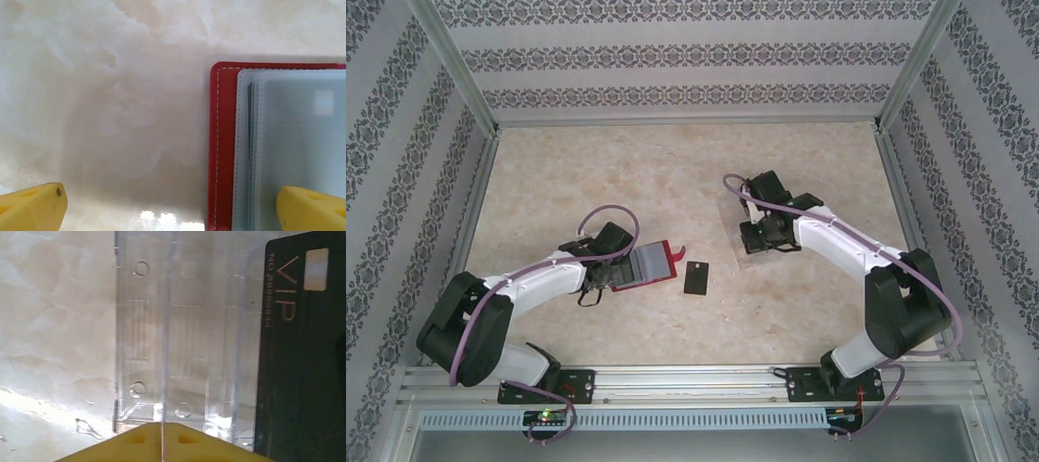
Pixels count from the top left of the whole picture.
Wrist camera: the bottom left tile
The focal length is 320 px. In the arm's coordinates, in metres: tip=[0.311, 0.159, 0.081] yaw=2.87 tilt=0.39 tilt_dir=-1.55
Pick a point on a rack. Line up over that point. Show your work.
Rack: pixel (169, 322)
Spot straight below the gripper: (178, 376)
Offset right in the picture ≈ -0.005 m
Offset up in the picture ≈ 0.028 m
Picture right, in the arm's axes = (cos(yaw), sin(yaw)) = (cos(2.87), sin(2.87)) = (-0.963, 0.268)
Picture up, in the arm's axes = (-sin(yaw), cos(yaw)) = (-0.268, -0.963)
Move = offset right × picture right + offset up × picture up = -0.005 × (-0.963, 0.268) + 0.028 × (-0.268, -0.963) = (-0.003, -0.028) m
Target = tip + move = (0.311, 0.159) + (-0.003, -0.028) = (0.308, 0.131) m
Length of the move = √((-0.003)² + (-0.028)²) = 0.028 m
Lined up before the move (within 0.02 m)? 0.028 ≥ 0.02, so no
